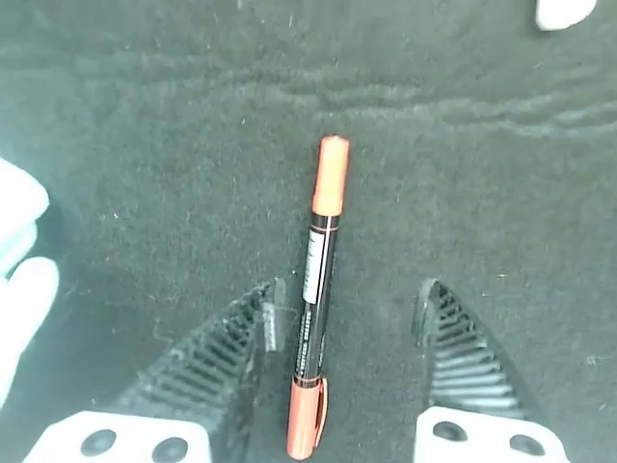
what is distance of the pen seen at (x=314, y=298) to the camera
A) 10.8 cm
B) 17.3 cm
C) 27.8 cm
B
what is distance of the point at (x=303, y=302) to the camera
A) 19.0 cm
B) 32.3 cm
A
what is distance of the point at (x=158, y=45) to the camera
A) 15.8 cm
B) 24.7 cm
A
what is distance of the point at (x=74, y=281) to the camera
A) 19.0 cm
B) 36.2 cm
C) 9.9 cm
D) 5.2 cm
A
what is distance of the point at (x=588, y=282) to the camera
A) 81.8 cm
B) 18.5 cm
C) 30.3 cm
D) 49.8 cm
B
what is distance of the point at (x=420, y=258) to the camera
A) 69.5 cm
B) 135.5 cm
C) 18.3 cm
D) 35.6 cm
C
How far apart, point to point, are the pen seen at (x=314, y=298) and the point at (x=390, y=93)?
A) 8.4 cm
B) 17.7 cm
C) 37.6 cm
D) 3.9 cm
A
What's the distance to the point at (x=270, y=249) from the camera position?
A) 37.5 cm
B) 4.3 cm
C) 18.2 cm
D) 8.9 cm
C
